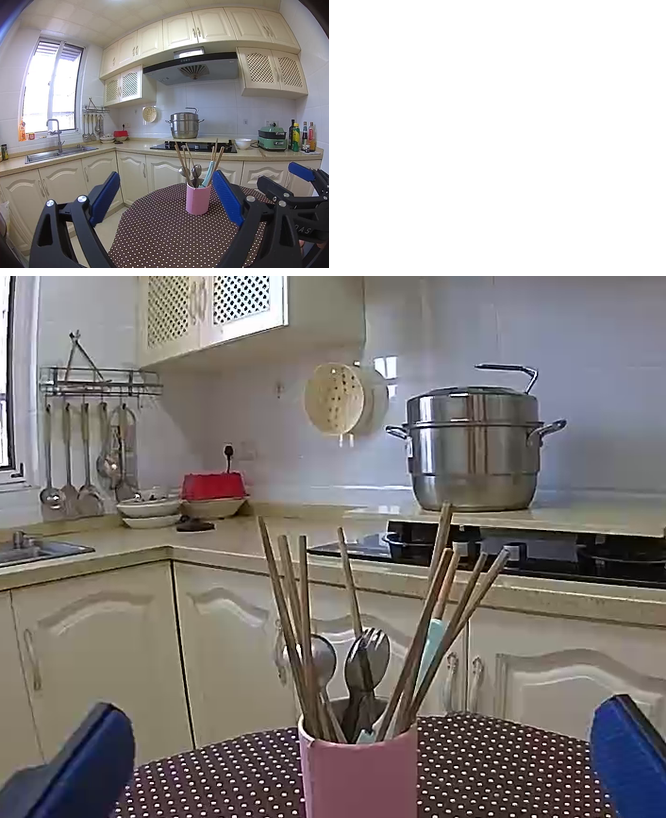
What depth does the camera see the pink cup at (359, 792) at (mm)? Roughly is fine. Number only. 355
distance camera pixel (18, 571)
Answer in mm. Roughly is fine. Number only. 1118
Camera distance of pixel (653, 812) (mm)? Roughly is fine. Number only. 87
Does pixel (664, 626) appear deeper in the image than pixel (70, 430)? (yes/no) No
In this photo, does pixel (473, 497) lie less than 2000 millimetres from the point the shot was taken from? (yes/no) Yes
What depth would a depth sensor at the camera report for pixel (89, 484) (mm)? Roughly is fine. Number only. 1821
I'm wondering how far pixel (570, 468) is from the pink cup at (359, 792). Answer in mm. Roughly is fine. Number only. 1157
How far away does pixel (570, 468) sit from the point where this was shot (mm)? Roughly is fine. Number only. 1311
